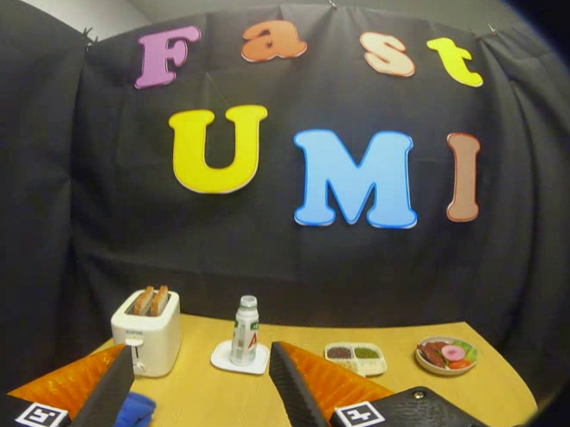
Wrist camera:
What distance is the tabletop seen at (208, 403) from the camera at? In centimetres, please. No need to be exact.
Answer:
The depth is 40 cm.
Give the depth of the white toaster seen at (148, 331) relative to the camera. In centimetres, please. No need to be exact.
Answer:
It's about 42 cm away.
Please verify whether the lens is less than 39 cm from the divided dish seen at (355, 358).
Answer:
no
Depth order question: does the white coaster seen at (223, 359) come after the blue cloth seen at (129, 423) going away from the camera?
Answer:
yes
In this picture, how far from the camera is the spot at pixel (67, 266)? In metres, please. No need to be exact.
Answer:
It's 0.72 m away.
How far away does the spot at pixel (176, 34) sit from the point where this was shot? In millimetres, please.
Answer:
I'd estimate 773 mm.
